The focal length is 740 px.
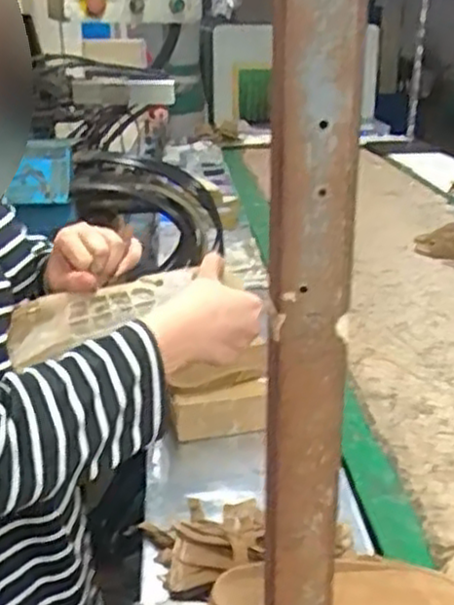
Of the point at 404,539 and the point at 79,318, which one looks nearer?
the point at 79,318

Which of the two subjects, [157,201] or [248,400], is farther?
[157,201]

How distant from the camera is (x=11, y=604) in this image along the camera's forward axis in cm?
64.9

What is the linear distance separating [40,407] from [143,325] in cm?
11.2

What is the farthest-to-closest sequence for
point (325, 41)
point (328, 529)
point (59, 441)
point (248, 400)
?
1. point (248, 400)
2. point (59, 441)
3. point (328, 529)
4. point (325, 41)

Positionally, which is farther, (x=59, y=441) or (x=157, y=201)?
(x=157, y=201)

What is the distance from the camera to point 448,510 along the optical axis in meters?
1.015

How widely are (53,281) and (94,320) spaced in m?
0.078

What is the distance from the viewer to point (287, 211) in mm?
275

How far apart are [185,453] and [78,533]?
0.457m

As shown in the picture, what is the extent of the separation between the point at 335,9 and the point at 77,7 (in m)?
1.482

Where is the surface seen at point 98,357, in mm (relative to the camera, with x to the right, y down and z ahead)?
(-102, 44, 589)

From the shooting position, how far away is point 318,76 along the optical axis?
260mm

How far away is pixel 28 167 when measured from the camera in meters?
1.268

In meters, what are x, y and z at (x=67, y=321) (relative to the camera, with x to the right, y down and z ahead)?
(-0.149, 0.018, 0.692)

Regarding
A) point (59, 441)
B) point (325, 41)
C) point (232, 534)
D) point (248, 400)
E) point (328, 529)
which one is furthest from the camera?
point (248, 400)

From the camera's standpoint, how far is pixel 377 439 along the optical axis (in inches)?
46.89

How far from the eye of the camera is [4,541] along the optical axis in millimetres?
633

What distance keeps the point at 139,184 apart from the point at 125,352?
31.87 inches

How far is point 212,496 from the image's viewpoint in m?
1.061

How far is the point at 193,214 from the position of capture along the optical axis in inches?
53.51

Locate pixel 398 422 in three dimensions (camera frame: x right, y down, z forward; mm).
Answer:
(295, 206, 1257)

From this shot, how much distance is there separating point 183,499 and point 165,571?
0.153 metres
